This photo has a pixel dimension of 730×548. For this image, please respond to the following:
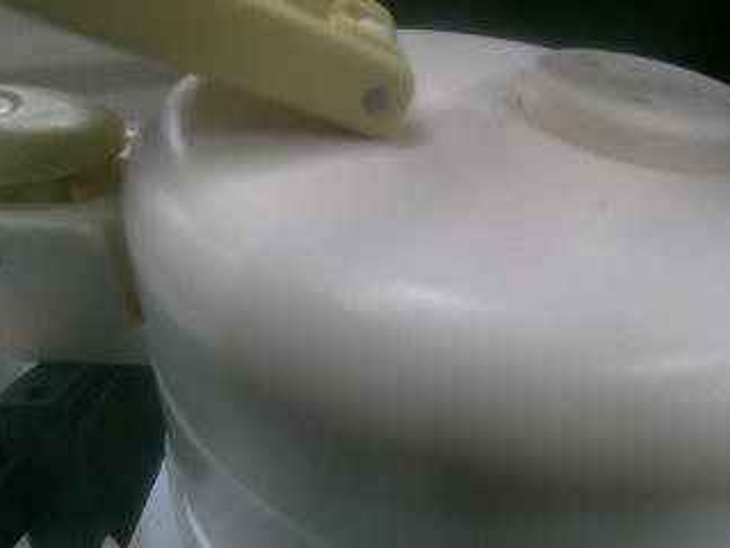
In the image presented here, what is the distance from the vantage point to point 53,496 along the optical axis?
2.40 inches

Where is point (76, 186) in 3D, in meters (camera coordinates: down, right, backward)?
(-0.011, -0.035, -0.060)

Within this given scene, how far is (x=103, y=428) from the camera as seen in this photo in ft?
0.211

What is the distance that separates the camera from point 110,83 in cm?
124.5

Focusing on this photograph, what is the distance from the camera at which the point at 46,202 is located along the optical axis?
2.29 inches

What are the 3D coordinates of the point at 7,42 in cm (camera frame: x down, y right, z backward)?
(-50.7, -78.1, -108.3)

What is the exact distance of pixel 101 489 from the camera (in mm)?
65

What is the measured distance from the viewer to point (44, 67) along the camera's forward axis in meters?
1.142

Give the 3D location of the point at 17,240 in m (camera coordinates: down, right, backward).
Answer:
(-0.004, -0.039, -0.056)

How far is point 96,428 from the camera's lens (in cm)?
6.3

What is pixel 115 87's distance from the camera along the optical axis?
125.5cm

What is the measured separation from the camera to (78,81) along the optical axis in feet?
3.927
